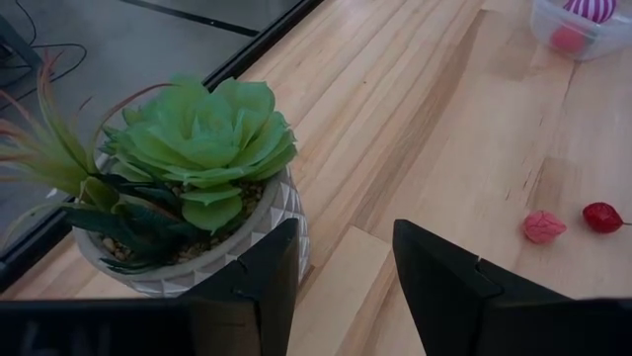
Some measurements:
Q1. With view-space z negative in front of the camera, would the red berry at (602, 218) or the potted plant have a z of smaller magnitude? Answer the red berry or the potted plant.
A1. the potted plant

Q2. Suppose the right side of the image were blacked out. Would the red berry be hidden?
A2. yes

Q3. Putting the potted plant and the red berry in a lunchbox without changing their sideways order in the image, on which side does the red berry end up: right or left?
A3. right

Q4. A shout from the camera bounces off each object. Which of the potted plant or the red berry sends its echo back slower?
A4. the red berry

